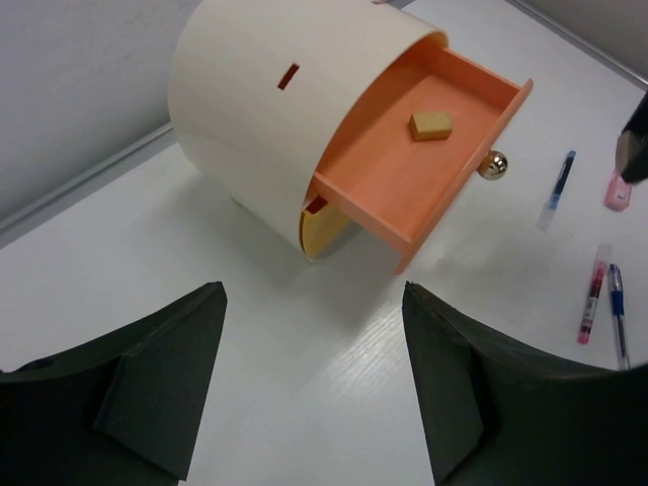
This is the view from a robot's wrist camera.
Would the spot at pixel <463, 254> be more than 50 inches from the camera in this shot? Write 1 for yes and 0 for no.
0
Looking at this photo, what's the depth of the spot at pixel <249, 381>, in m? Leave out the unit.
0.430
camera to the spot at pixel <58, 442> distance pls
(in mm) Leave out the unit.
61
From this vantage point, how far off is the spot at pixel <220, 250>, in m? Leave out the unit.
0.492
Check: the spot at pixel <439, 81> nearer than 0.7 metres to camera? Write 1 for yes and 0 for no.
1
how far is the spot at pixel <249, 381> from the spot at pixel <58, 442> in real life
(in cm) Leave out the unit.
39.0
